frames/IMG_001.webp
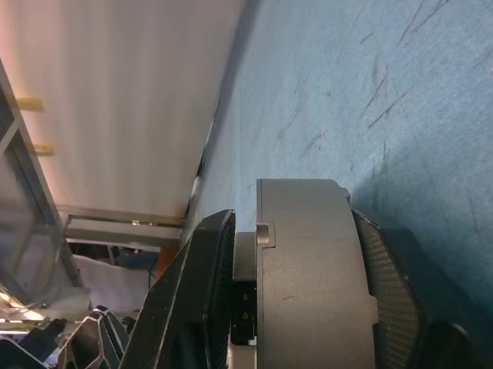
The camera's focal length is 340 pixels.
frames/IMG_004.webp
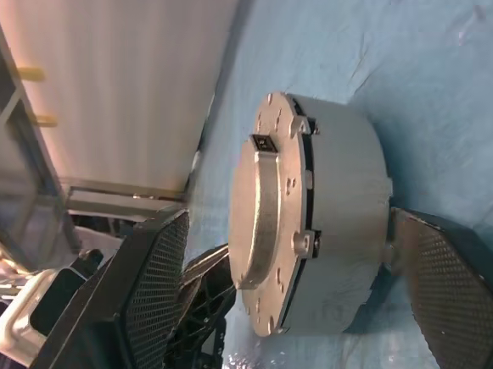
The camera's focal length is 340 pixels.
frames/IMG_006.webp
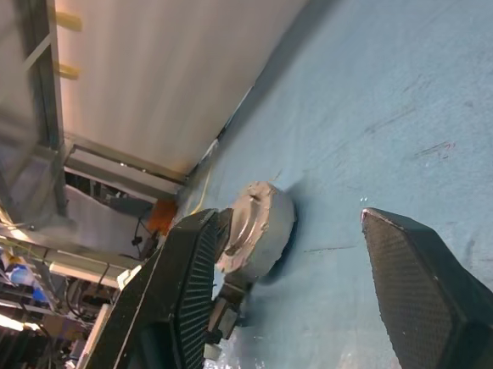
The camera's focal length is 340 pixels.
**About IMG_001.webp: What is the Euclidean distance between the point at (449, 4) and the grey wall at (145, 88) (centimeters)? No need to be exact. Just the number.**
65

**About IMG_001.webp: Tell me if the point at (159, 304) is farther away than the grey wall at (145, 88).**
no

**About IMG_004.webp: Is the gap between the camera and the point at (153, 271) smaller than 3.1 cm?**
no

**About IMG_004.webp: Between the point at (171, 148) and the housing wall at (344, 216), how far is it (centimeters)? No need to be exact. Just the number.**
83

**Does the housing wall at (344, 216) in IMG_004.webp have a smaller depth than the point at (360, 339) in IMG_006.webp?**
yes

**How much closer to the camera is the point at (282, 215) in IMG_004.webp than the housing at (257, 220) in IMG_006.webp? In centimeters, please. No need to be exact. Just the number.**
19

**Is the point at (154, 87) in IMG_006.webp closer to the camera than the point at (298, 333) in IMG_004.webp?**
no

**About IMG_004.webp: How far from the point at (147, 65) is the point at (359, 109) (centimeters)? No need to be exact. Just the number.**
63

